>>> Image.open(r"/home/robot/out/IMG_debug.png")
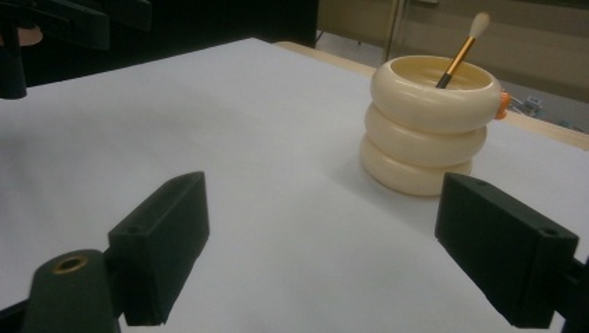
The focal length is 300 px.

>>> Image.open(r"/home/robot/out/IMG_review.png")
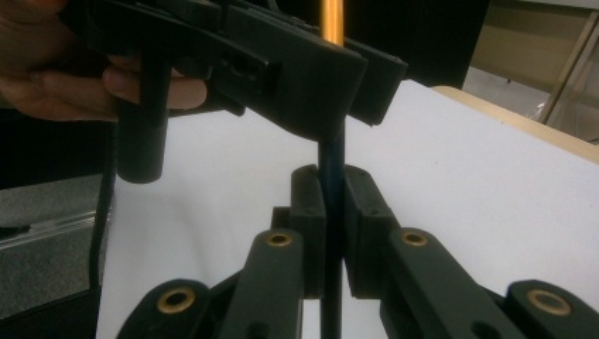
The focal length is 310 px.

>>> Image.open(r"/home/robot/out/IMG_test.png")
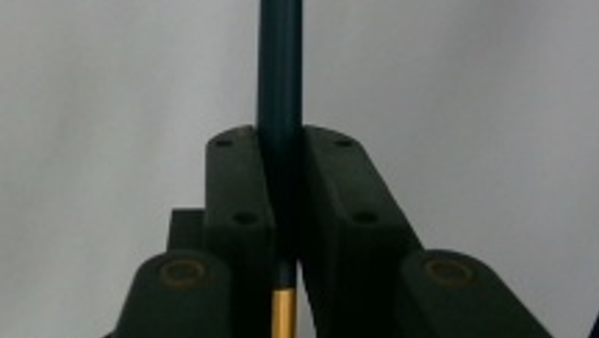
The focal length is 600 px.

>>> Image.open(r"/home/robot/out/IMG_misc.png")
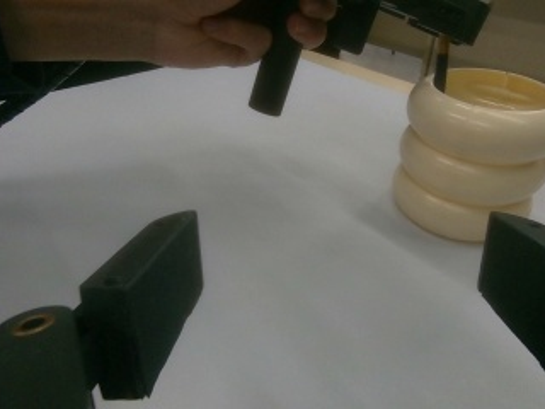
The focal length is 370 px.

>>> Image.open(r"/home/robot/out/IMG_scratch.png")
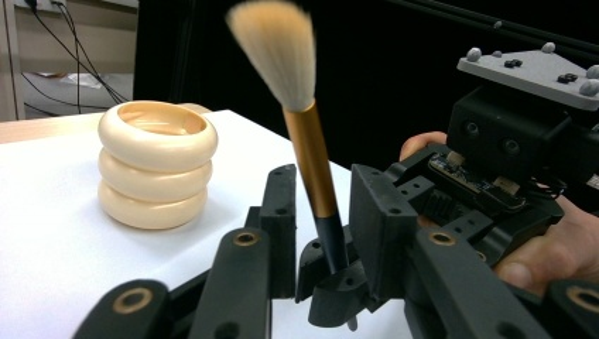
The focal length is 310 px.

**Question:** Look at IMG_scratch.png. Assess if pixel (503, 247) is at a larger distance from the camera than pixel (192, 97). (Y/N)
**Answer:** N

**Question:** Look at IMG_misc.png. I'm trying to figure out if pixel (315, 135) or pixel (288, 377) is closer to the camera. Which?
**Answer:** pixel (288, 377)

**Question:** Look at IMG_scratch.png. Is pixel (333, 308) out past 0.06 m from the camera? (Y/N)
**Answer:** Y

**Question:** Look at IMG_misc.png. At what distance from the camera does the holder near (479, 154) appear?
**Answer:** approximately 0.213 m

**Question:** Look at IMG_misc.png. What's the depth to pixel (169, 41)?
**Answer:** approximately 0.225 m

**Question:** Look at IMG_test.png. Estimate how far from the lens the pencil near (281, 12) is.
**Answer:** approximately 0.085 m

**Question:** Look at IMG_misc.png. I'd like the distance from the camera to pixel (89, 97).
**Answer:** approximately 0.471 m

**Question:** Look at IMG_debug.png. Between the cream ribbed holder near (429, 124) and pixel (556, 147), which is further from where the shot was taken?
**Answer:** pixel (556, 147)

